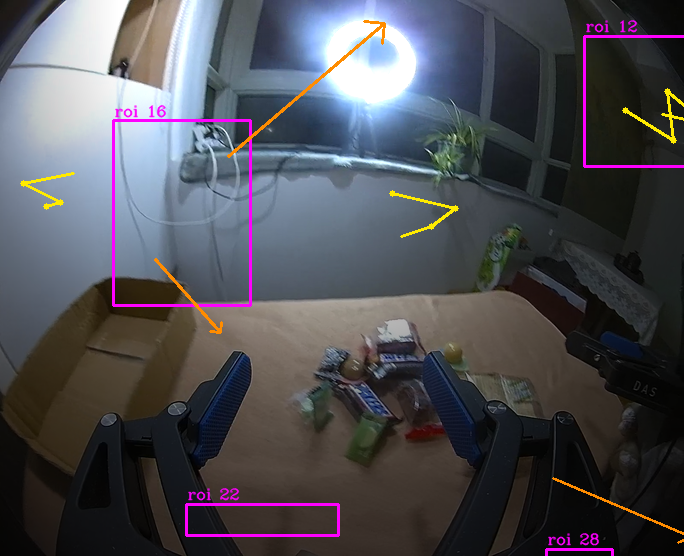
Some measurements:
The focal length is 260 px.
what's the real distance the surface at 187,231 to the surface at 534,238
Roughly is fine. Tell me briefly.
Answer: Looks like 136 cm.
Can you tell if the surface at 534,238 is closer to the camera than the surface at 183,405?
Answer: no
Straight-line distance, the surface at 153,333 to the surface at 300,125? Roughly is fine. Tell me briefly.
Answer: Around 133 cm.
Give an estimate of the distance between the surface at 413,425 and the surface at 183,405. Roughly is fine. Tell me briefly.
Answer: Just about 22 cm.
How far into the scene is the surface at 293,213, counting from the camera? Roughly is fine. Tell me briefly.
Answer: 72 cm or so.
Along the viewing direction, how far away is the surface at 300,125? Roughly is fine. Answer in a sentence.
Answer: It's roughly 123 cm from the lens.
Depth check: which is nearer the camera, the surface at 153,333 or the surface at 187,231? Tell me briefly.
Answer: Going with the surface at 153,333.
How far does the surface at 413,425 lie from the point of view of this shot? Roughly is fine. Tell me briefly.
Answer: 22 cm or so.
